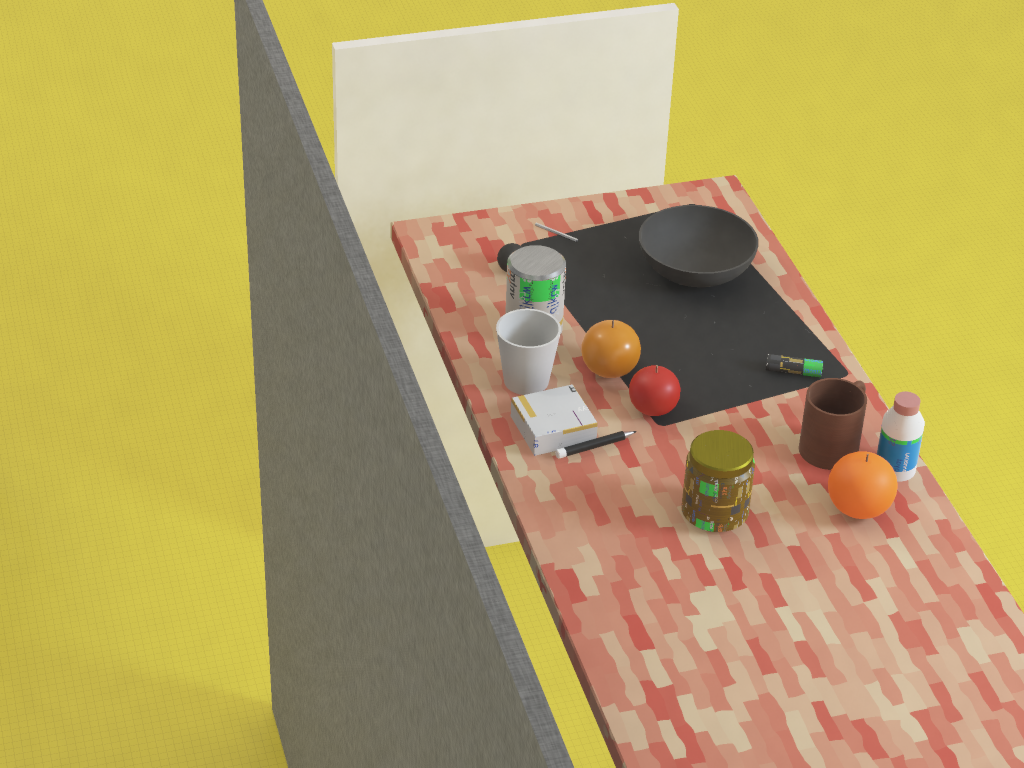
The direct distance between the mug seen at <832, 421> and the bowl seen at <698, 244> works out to 0.47 m.
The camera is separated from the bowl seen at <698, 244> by 3.00 m.
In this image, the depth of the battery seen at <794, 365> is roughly 2.79 m.
